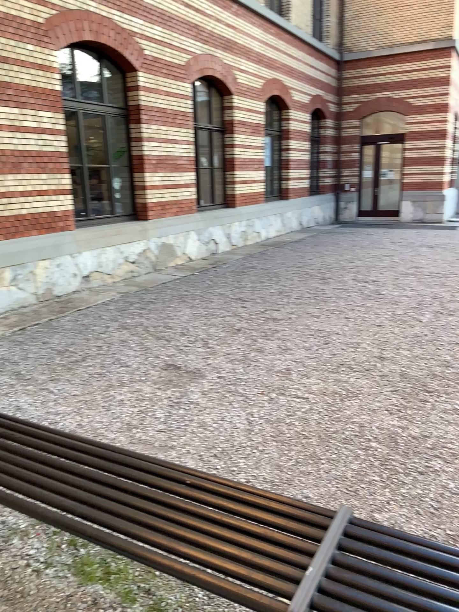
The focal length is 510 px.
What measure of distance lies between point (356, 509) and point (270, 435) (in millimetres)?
858

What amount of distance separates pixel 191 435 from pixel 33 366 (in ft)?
6.40

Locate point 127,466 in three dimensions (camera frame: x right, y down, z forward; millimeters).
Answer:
(-425, 696, 2115)

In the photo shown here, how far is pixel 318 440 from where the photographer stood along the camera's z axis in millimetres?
3209

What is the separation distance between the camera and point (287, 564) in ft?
5.10

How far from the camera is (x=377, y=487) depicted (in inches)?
106

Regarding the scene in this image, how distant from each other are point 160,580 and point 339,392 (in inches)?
85.4

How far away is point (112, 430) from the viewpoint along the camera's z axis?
3.40m

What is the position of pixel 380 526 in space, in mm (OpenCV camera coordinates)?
(511, 764, 1709)

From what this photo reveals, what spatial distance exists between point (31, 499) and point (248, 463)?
4.56 ft

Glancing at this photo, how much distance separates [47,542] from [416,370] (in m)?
3.08

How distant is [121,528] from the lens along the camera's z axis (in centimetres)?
170

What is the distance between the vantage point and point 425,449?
3045 mm

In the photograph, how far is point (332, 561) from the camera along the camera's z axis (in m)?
1.57

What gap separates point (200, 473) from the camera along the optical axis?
80.4 inches

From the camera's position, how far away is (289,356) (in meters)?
4.67

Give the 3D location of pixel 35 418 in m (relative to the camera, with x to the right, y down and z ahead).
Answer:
(-1.35, 0.84, 3.56)
